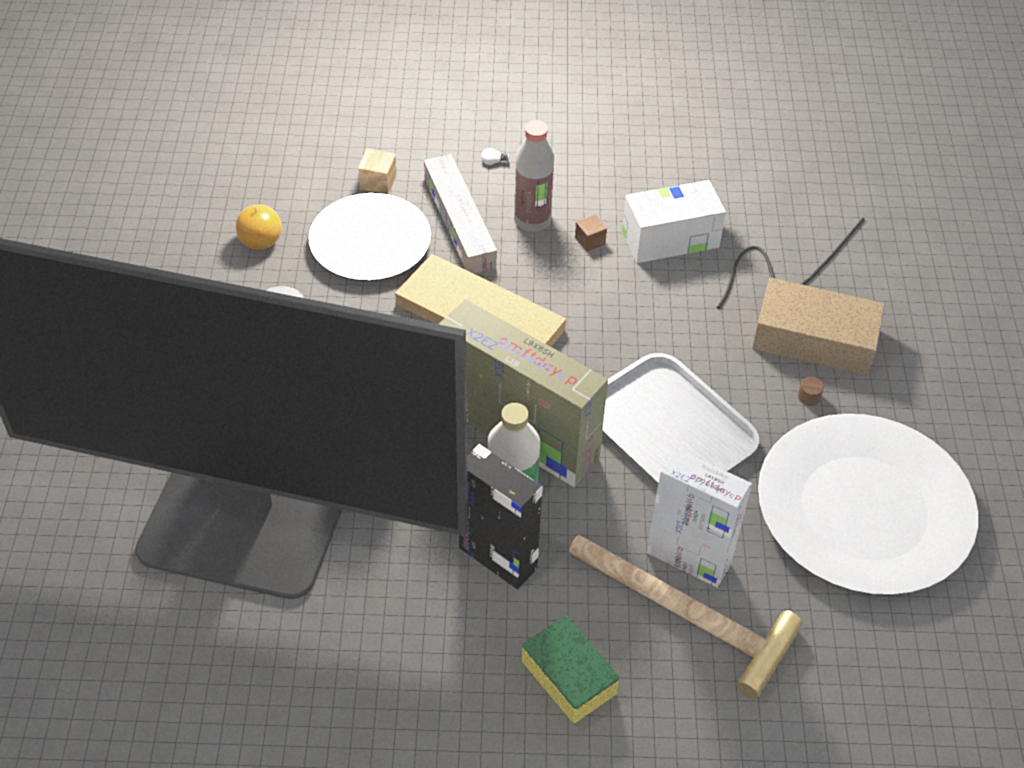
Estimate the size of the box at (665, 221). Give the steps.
Real size: about 14.7 cm
Edges: (622, 230), (725, 211)
Size in pixels = sqrt((725 - 622)^2 + (230 - 211)^2) = 105 px
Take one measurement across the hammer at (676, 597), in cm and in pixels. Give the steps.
Real size: about 27.4 cm
Edges: (577, 536), (779, 661)
Size in pixels = sqrt((779 - 577)^2 + (661 - 536)^2) = 238 px
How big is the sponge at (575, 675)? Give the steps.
Real size: about 10.3 cm
Edges: (540, 632), (600, 704)
Size in pixels = sqrt((600 - 540)^2 + (704 - 632)^2) = 94 px
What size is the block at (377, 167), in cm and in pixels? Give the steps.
Real size: about 5.9 cm
Edges: (373, 191), (381, 151)
Size in pixels = sqrt((381 - 373)^2 + (191 - 151)^2) = 41 px
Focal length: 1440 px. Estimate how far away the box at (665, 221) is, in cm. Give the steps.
Distance = focal length * real size / size in pixels = 1440 * 14.7 / 105 = 201.6 cm
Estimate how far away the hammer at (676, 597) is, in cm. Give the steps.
Distance = focal length * real size / size in pixels = 1440 * 27.4 / 238 = 165.8 cm
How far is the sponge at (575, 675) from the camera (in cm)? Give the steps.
Distance = focal length * real size / size in pixels = 1440 * 10.3 / 94 = 157.8 cm
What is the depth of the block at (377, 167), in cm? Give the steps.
Distance = focal length * real size / size in pixels = 1440 * 5.9 / 41 = 207.2 cm
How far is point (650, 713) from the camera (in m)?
1.59
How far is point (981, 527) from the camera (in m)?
1.75
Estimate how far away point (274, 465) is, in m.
1.61
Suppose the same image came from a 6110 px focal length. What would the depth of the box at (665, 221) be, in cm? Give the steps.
Distance = focal length * real size / size in pixels = 6110 * 14.7 / 105 = 855.4 cm
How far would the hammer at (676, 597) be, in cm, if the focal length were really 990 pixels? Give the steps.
Distance = focal length * real size / size in pixels = 990 * 27.4 / 238 = 114.0 cm
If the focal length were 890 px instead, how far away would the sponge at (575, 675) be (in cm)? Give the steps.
Distance = focal length * real size / size in pixels = 890 * 10.3 / 94 = 97.5 cm
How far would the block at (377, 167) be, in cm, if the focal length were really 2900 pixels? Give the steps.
Distance = focal length * real size / size in pixels = 2900 * 5.9 / 41 = 417.3 cm
